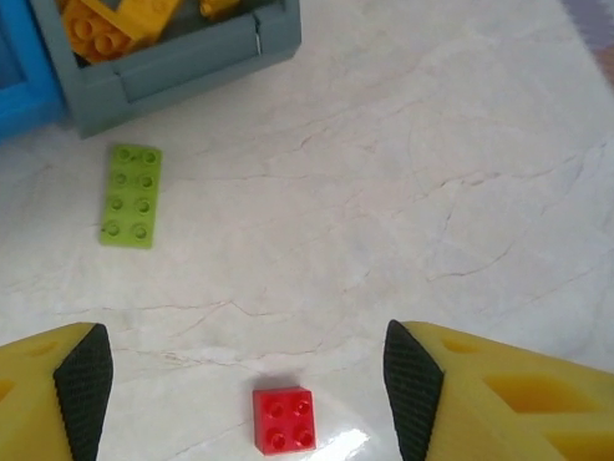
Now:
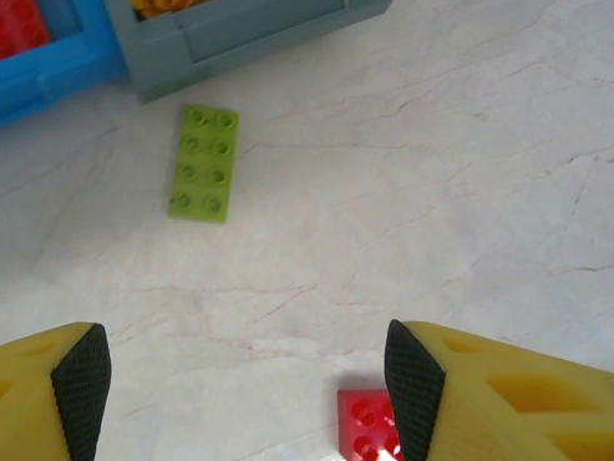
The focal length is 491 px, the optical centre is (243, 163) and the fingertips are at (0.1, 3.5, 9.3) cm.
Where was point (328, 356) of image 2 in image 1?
[243, 362]
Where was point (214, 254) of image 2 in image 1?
[142, 276]
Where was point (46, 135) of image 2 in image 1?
out of view
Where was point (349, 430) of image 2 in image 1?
[263, 425]
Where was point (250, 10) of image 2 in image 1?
[178, 60]
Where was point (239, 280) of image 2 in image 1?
[164, 299]
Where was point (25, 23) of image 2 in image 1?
out of view
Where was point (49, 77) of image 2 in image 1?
out of view
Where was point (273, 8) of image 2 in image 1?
[197, 57]
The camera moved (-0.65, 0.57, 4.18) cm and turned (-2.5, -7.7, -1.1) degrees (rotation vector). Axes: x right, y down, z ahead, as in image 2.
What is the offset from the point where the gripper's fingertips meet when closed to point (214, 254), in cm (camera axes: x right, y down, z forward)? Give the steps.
Match in image 1: (142, 276)
Lens distortion: small
Corrected for the turn = (142, 276) rotated by (2.5, 7.7, 1.1) degrees = (208, 250)
Disparity in x = 208 − 214 = -6 px, too small to triangulate
Estimated depth ≈ 26.9 cm
Right of the camera = (x − centre x) × depth ÷ focal length = (214 − 243) × 26.9 ÷ 491 = -1.6 cm
Down from the camera = (y − centre y) × depth ÷ focal length = (254 − 163) × 26.9 ÷ 491 = 5.0 cm
Offset = (right, down, depth) − fingertips = (-1.6, 5.0, 26.9) − (0.1, 3.5, 9.3) = (-1.7, 1.5, 17.6) cm
Between the fingers? no
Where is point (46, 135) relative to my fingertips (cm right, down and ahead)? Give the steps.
Match in image 1: out of view, so can't triangulate
Estimated depth ≈ 27.4 cm
Right of the camera = (x − centre x) × depth ÷ focal length = (46 − 243) × 27.4 ÷ 491 = -11.0 cm
Down from the camera = (y − centre y) × depth ÷ focal length = (135 − 163) × 27.4 ÷ 491 = -1.6 cm
Offset = (right, down, depth) − fingertips = (-11.0, -1.6, 27.4) − (0.1, 3.5, 9.3) = (-11.1, -5.1, 18.1) cm
Between the fingers? no
